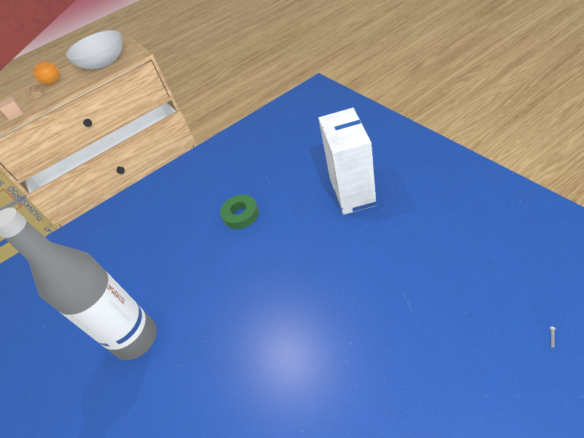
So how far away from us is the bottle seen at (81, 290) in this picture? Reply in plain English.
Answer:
Looking through the camera, the bottle seen at (81, 290) is about 20.8 inches away.
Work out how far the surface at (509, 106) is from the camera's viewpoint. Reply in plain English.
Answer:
The surface at (509, 106) appears at a camera distance of 85.5 inches.
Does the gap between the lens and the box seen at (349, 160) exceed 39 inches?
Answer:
Nope.
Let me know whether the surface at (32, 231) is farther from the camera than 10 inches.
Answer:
Yep.
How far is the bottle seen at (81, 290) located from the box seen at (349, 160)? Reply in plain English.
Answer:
The 3D distance between the bottle seen at (81, 290) and the box seen at (349, 160) comes to 16.7 inches.
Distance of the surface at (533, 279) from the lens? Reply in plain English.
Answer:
From where the picture was taken, the surface at (533, 279) is about 23.9 inches away.
